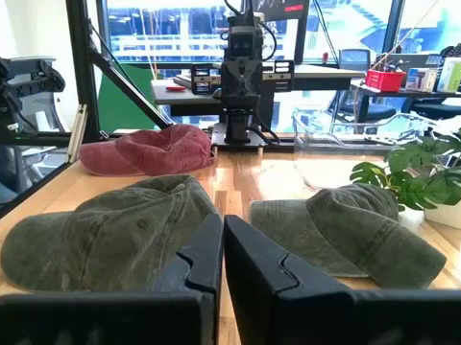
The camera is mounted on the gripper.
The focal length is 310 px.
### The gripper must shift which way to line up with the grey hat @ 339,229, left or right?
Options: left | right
right

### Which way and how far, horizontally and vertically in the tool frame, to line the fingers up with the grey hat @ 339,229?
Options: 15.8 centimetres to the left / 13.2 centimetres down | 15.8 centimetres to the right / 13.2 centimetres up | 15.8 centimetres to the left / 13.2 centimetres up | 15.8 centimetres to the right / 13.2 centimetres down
15.8 centimetres to the right / 13.2 centimetres down

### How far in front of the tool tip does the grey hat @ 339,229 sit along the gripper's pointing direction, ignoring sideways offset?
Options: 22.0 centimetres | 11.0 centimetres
22.0 centimetres

